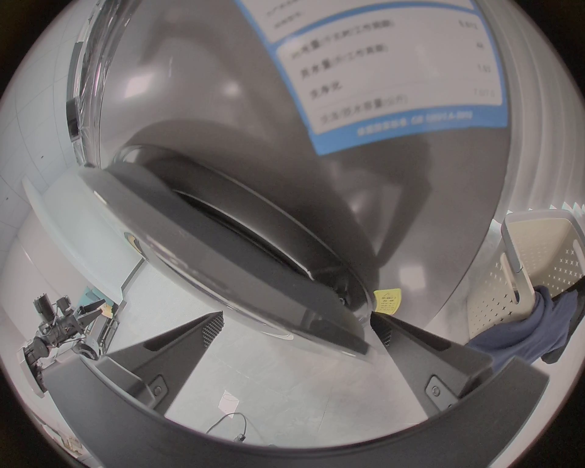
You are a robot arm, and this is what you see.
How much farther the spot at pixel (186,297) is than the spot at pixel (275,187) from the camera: 92.7 cm.
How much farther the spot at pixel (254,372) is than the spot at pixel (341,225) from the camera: 42.8 cm.
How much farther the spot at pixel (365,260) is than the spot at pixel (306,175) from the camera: 2.5 cm.
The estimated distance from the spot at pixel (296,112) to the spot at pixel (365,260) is 7.7 cm.
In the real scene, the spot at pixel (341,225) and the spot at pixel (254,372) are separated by 72.4 cm, point to point.
